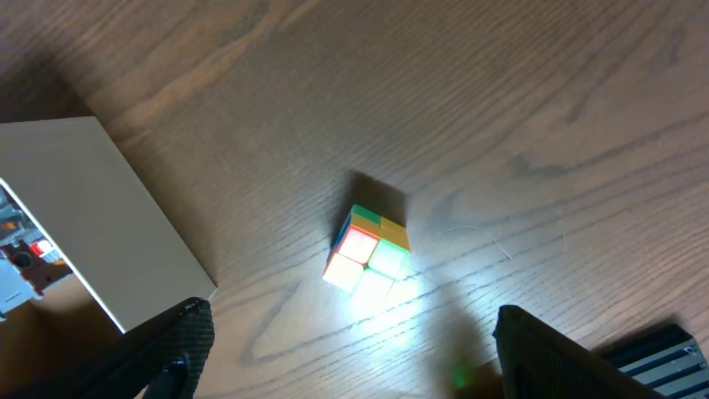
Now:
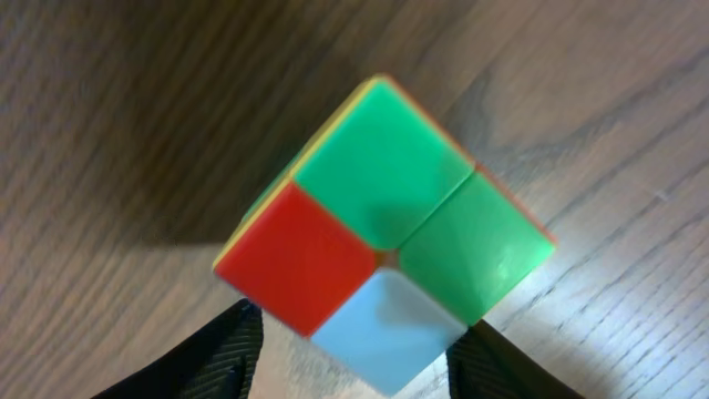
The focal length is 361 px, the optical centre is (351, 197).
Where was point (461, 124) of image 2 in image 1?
[441, 207]
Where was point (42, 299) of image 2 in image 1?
[262, 221]
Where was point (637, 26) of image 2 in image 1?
[513, 193]
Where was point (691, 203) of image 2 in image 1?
[521, 263]
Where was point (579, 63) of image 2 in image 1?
[490, 199]
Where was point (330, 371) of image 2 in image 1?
hidden
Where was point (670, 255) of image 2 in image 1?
[509, 281]
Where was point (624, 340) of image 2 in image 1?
[483, 312]
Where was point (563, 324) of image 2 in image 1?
[460, 296]
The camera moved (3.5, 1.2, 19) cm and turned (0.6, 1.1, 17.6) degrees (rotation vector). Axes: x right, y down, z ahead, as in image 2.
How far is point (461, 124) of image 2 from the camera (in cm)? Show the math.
Match in image 1: (441, 207)
Lens distortion: small
Without the rotation = (441, 207) rotated by (-0.6, -1.1, -17.6) degrees = (433, 184)
Shift in y = 184 − 124 = 60 px
Pixels from centre = 184 − 197 = -13 px
Depth = (focal length × move down − pixels from centre × move ahead) ÷ shift = (361 × 1.2 − (-13) × 19) ÷ 60 = (433.2 − (-247)) ÷ 60 = 680.2 ÷ 60 = 11.3 cm
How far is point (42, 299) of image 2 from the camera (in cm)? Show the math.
Match in image 1: (262, 221)
Lens distortion: small
Without the rotation = (262, 221) rotated by (-0.6, -1.1, -17.6) degrees = (267, 252)
Shift in x = 267 − 42 = 225 px
Pixels from centre = 267 − 351 = -84 px
Depth = (focal length × move right − pixels from centre × move ahead) ÷ shift = (361 × 3.5 − (-84) × 19) ÷ 225 = (1263.5 − (-1596)) ÷ 225 = 2859.5 ÷ 225 = 12.7 cm
